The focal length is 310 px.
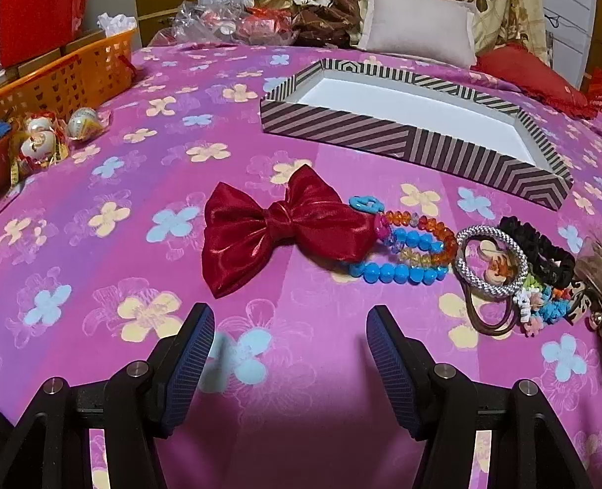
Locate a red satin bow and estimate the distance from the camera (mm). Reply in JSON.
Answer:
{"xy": [278, 230], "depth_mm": 180}

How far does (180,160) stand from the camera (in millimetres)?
265

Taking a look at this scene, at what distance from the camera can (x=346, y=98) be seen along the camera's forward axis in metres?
0.373

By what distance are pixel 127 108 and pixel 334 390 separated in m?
0.439

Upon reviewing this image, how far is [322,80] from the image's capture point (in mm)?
415

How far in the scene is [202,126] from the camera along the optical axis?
1.033ft

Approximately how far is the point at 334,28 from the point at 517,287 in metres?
0.926

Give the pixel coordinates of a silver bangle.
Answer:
(490, 268)

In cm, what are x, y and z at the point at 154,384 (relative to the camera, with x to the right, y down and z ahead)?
(-4.0, 3.9, 7.0)

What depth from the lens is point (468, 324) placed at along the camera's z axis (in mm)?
152

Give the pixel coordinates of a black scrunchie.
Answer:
(541,244)

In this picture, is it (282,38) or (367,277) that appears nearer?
(367,277)

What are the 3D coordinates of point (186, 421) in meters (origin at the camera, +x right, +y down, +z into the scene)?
(-0.051, 0.081, 0.114)

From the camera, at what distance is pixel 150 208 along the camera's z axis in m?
0.215

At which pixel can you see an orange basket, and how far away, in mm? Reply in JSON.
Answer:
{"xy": [60, 78], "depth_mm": 290}

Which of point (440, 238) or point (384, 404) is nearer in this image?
point (384, 404)

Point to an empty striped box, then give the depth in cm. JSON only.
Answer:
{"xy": [392, 132], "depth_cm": 25.0}

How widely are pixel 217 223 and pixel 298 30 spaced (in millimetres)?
920

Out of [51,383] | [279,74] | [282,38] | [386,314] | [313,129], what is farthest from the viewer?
[282,38]

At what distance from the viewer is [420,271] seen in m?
0.168

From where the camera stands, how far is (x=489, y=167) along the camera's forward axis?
0.233m

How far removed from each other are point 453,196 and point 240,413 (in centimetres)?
22.5
